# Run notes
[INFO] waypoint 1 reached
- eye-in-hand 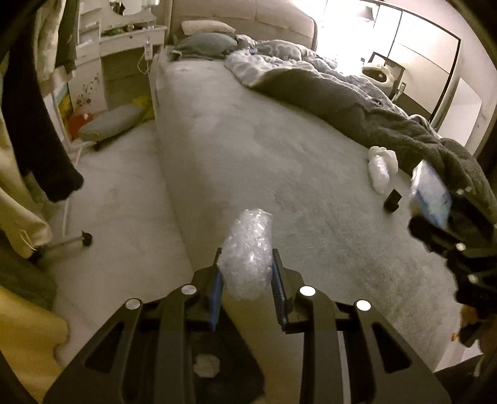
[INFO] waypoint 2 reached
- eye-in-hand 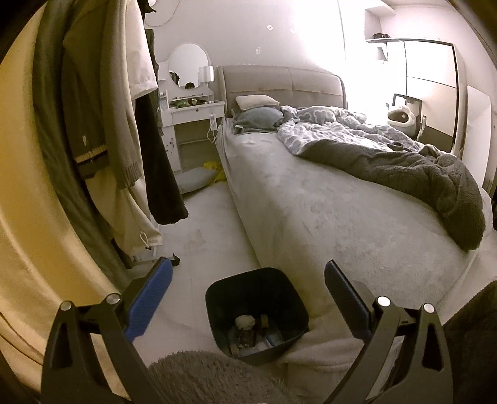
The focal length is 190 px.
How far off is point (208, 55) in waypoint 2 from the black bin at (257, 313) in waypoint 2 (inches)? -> around 84.2 inches
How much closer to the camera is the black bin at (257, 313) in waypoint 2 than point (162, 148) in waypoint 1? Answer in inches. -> 3.5 inches
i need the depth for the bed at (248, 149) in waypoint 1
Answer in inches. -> around 10.6 inches
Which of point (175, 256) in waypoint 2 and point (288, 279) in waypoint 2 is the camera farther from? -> point (175, 256) in waypoint 2
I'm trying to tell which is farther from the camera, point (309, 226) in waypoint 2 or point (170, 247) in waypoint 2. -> point (170, 247) in waypoint 2
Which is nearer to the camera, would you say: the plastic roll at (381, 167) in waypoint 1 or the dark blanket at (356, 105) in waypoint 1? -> the plastic roll
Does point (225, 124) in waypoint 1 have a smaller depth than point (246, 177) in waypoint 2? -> yes
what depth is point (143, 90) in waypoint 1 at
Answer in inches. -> around 45.8 inches
